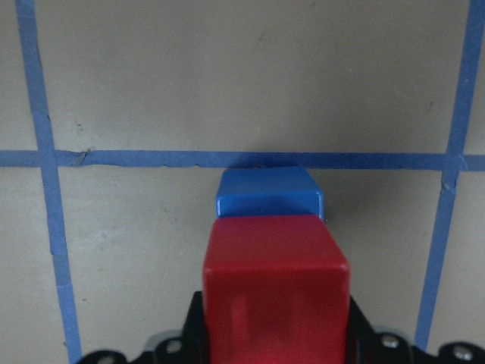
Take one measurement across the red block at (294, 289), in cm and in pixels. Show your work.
Real size: about 5.1 cm
Edge pixels: (204, 289), (348, 289)
Size in pixels = 348 - 204 = 144 px
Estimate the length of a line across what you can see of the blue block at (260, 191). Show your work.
Real size: about 4.9 cm
Edge pixels: (217, 191), (322, 193)
Size in pixels = sqrt((322 - 217)^2 + (193 - 191)^2) = 105 px
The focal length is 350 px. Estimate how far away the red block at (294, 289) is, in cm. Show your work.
Distance = focal length * real size / size in pixels = 350 * 5.1 / 144 = 12.4 cm
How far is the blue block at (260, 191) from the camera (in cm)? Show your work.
Distance = focal length * real size / size in pixels = 350 * 4.9 / 105 = 16.3 cm
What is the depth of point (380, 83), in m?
0.194
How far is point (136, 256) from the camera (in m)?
0.223
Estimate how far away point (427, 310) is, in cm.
23.4
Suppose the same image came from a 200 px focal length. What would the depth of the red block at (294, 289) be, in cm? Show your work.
Distance = focal length * real size / size in pixels = 200 * 5.1 / 144 = 7.1 cm
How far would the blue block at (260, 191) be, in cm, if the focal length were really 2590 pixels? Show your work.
Distance = focal length * real size / size in pixels = 2590 * 4.9 / 105 = 120.9 cm
